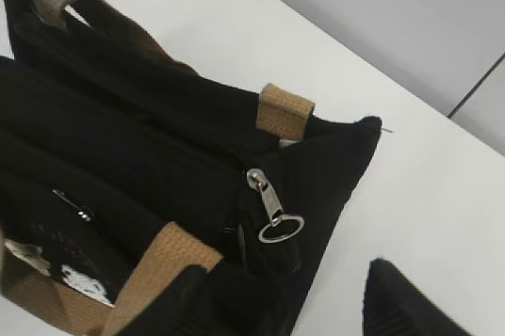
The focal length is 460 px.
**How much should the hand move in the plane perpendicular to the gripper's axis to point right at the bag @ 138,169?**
0.063 m to the left; 0.005 m up.

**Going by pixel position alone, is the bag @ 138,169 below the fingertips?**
No.

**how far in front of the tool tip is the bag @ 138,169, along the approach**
0.089 m.

